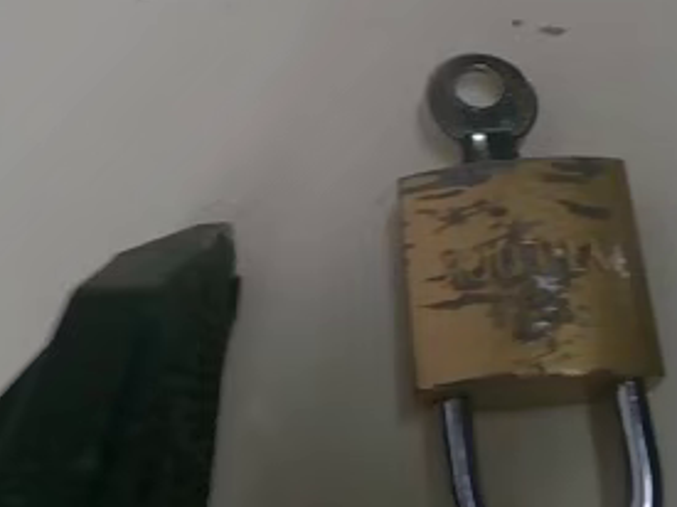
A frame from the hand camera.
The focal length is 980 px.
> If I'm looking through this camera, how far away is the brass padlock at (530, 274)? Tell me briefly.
Somewhere near 92 mm.
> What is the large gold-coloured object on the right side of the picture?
It is a worn brass padlock.
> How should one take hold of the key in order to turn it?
One should grip the key firmly by its flat, rounded head and turn it gently.
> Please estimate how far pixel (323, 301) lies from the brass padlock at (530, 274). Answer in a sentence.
They're about 24 mm apart.
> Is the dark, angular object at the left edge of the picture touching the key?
No, it is not.
